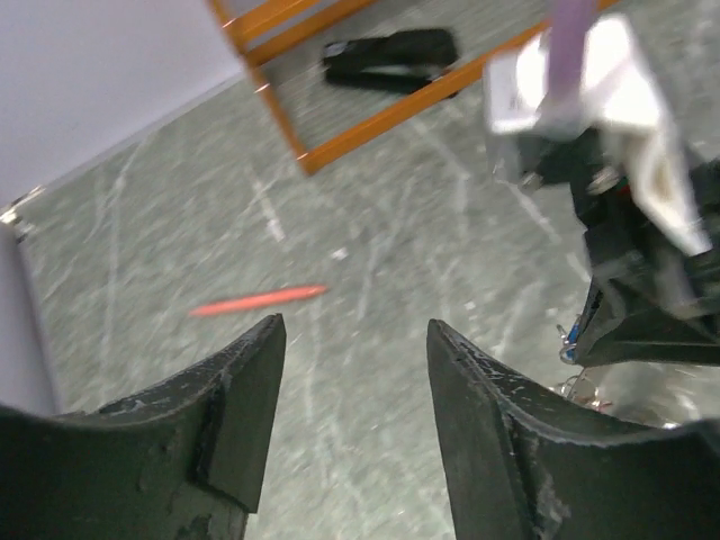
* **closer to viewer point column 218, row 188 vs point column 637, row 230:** Point column 637, row 230
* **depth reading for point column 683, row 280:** 13.2 cm
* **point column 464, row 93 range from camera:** 47.2 cm
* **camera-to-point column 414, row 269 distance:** 42.1 cm
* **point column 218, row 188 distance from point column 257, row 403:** 42.4 cm
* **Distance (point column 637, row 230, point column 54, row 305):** 55.5 cm
